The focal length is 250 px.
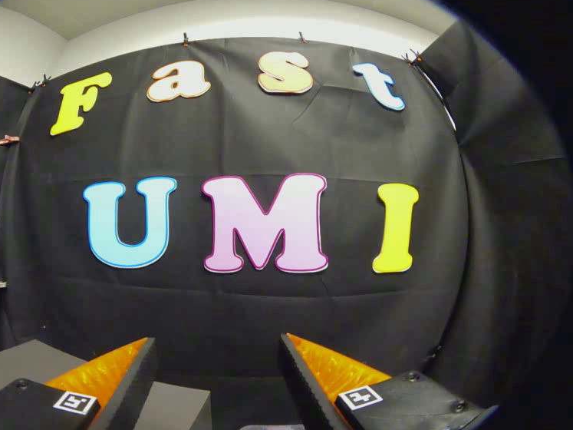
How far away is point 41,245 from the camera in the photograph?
0.585 m

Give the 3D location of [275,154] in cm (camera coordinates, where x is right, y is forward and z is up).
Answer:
(-2.5, 73.6, 20.6)

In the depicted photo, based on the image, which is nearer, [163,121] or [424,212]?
[163,121]

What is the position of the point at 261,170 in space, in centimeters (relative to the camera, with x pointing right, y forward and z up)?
(-6.7, 72.7, 14.8)

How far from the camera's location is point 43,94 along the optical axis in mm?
609

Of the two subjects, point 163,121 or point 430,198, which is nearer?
point 163,121

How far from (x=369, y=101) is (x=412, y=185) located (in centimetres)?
36.3

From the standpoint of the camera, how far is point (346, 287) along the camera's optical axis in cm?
73.2

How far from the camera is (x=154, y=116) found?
0.697 m

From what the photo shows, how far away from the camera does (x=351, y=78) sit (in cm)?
79.9

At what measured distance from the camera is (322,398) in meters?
0.071

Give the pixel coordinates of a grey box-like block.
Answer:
(173, 428)

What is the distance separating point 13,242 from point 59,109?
26.71 inches

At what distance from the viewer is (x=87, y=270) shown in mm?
616

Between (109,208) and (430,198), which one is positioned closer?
(109,208)

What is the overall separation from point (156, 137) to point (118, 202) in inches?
10.65

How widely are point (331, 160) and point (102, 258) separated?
2.654 ft

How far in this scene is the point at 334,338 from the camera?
72.1 centimetres
